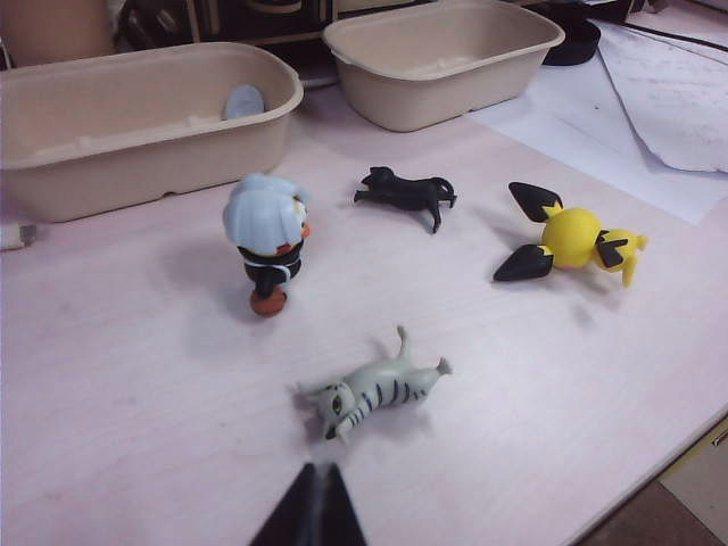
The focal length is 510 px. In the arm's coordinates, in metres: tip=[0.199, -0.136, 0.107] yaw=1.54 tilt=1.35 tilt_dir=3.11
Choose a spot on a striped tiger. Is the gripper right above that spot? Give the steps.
Striped tiger: at (375, 396)
Going straight down, the gripper lands: below the image
Error right in the image ≈ 0.013 m
Error up in the image ≈ 0.072 m
Image right, in the arm's axes = (cos(yaw), sin(yaw)) = (cos(1.54), sin(1.54)) = (0.031, 1.000)
Image up, in the arm's axes = (-sin(yaw), cos(yaw)) = (-1.000, 0.031)
Move = error right · image right + error up · image up = 0.013 · (0.031, 1.000) + 0.072 · (-1.000, 0.031) = (-0.072, 0.015) m
Target = tip + move = (0.199, -0.136) + (-0.072, 0.015) = (0.127, -0.121) m
Distance to move = √((-0.072)² + 0.015²) = 0.074 m
Lined up (within 0.02 m)? 0.074 ≥ 0.02, so no
